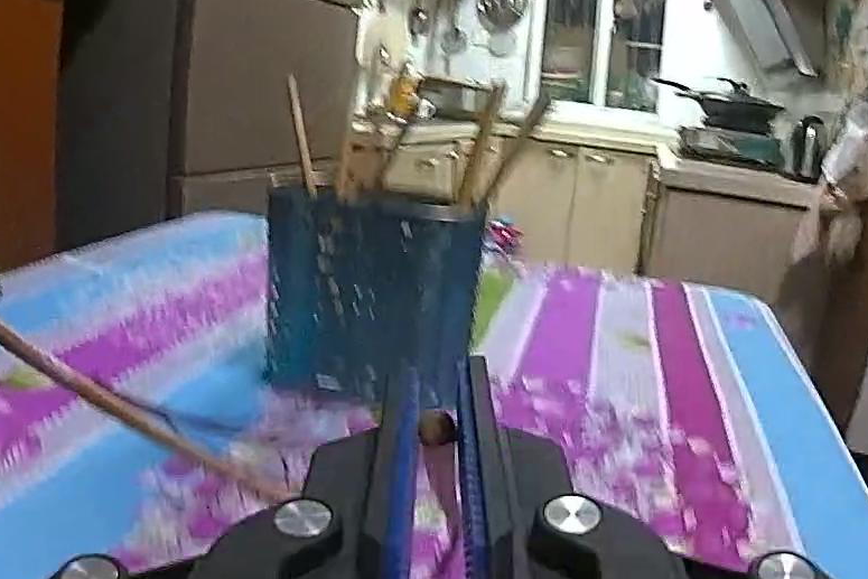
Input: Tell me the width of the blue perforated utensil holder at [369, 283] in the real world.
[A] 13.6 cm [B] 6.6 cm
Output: A
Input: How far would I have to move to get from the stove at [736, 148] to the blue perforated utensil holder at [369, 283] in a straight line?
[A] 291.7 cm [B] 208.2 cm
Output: B
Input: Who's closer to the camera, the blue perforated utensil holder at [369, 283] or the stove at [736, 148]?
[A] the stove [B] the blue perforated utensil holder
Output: B
